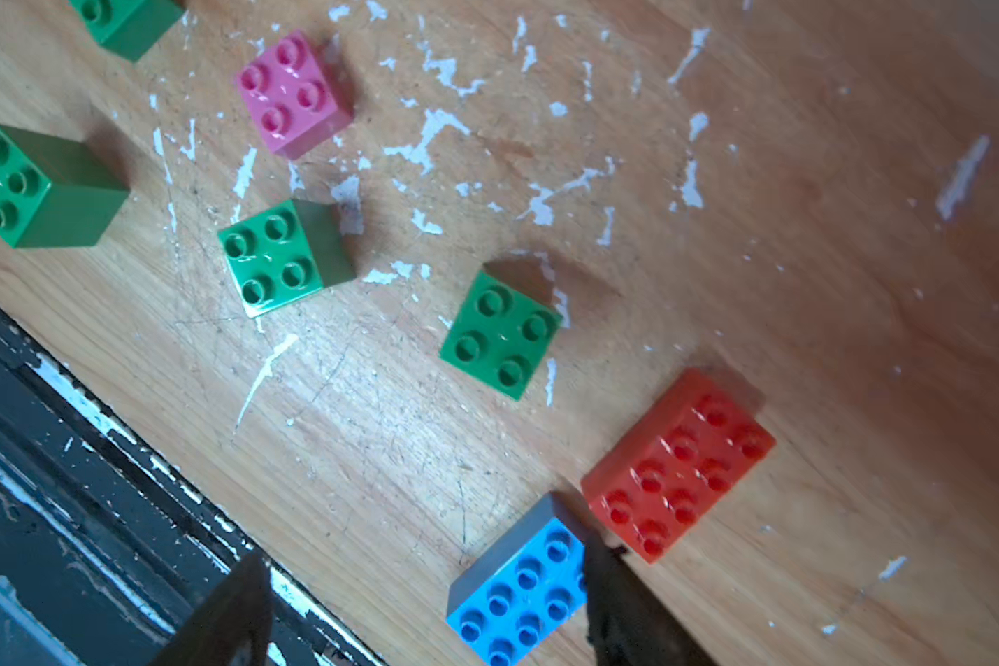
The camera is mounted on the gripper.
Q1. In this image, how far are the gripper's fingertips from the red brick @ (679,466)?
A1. 118 millimeters

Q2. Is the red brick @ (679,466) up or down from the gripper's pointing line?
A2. down

